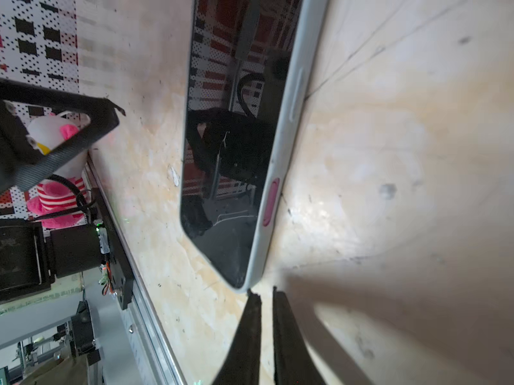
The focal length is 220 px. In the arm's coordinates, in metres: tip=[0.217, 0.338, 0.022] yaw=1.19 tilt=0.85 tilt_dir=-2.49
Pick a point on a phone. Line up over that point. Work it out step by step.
Phone: at (254, 39)
Where the gripper would land: (280, 300)
Offset right in the picture ~ -0.002 m
Offset up in the picture ~ 0.106 m
Picture right, in the arm's axes = (cos(yaw), sin(yaw)) = (cos(1.19), sin(1.19)) = (0.372, 0.928)
Picture up, in the arm's axes = (-sin(yaw), cos(yaw)) = (-0.928, 0.372)
Move = offset right * picture right + offset up * picture up = -0.002 * (0.372, 0.928) + 0.106 * (-0.928, 0.372) = (-0.099, 0.038) m
Target = tip + move = (0.217, 0.338) + (-0.099, 0.038) = (0.118, 0.376) m
Length of the move = sqrt((-0.099)**2 + 0.038**2) = 0.106 m
Lined up to begin with (within 0.02 m)? 0.106 >= 0.02, so no
